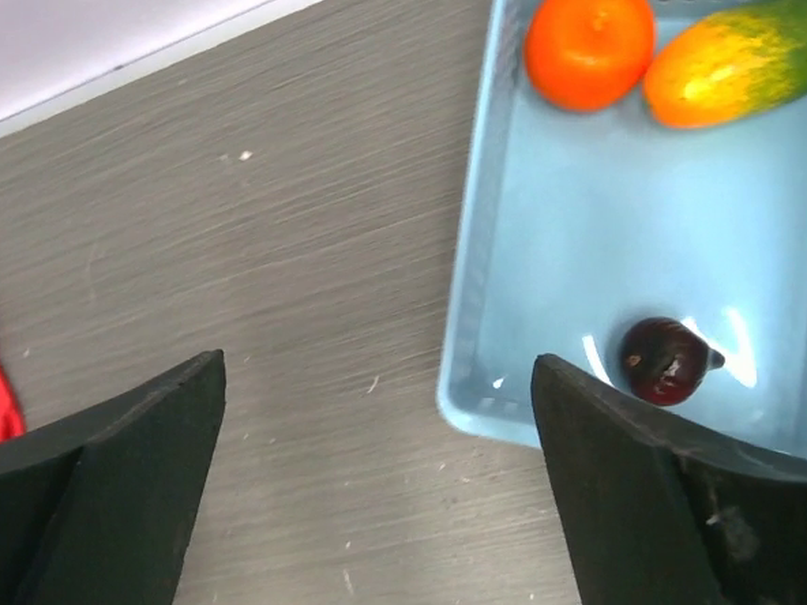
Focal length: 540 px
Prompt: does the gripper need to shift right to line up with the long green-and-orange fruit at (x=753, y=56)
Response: Yes.

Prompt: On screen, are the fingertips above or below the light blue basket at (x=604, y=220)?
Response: Below.

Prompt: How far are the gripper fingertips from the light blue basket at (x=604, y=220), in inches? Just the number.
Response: 10.1

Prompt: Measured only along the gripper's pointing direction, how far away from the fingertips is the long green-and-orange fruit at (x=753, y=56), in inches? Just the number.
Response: 7.7

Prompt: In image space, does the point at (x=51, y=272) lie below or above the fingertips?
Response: Above.

